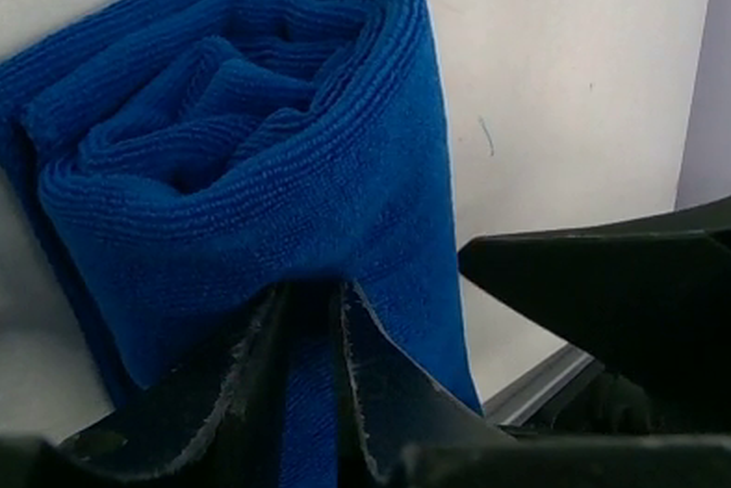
What forward distance along the approach axis separates the fingertips from the blue cloth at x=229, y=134 (centimeters)? A rough figure will do. Spell it out.
one centimetre
